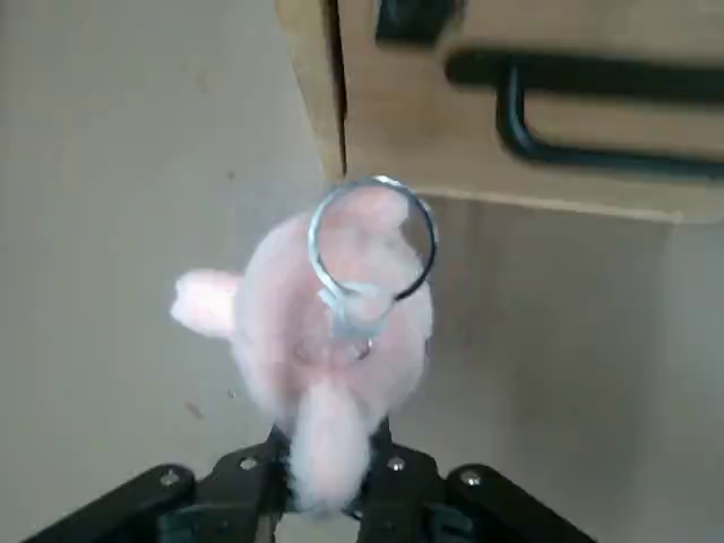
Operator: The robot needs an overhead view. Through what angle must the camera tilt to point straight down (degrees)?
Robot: 1°.
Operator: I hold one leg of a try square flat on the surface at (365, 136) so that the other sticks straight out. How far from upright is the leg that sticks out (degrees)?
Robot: 88°.
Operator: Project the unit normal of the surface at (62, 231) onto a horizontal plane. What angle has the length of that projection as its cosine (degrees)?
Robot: 90°.
